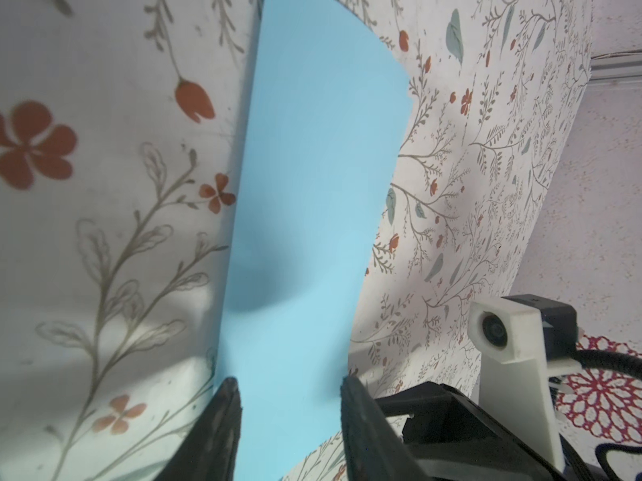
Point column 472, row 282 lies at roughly 36.1cm from the camera.
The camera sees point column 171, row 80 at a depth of 6.9cm.
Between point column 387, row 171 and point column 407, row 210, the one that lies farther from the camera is point column 407, row 210.
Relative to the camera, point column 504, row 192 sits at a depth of 34.7cm.
